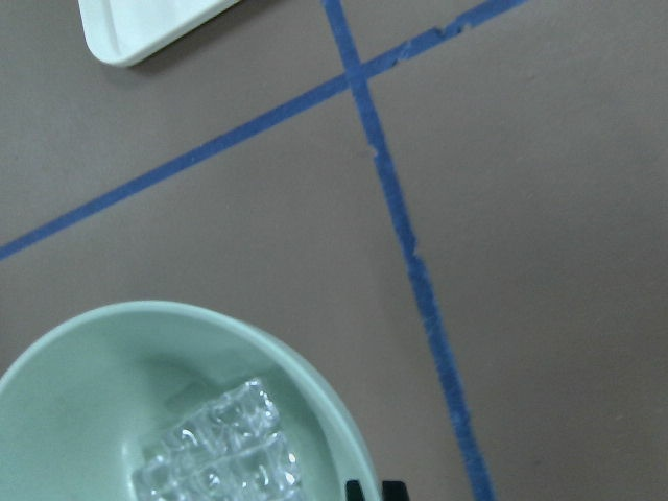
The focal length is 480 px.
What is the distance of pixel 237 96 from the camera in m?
0.297

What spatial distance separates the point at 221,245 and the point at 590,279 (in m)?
0.200

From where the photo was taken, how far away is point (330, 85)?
0.901ft

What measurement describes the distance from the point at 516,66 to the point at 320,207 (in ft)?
0.402

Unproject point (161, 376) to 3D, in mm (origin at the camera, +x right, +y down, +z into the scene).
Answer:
(-72, 53, 200)

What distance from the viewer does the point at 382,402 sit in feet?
0.823

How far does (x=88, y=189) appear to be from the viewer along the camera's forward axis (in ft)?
1.109

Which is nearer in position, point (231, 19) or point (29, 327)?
point (231, 19)

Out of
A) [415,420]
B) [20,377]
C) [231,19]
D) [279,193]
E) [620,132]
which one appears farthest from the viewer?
[231,19]

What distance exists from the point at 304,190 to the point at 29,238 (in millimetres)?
225

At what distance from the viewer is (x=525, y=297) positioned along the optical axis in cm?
22.9

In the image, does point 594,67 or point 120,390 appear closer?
point 120,390

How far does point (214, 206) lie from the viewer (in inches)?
11.72

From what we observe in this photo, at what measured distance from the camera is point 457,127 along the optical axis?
0.247m

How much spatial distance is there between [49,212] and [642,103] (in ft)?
1.224

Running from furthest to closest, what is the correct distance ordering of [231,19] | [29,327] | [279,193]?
1. [29,327]
2. [231,19]
3. [279,193]

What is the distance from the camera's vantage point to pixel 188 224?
304mm

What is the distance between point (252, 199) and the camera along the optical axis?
288 millimetres

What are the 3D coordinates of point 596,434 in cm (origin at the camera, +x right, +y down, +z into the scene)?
(11.6, 8.3, 21.5)

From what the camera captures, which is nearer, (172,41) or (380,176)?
(380,176)

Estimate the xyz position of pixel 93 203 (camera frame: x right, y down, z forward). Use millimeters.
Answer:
(-168, -32, 335)

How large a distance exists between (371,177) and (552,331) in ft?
0.388

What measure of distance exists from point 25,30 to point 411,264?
0.357m
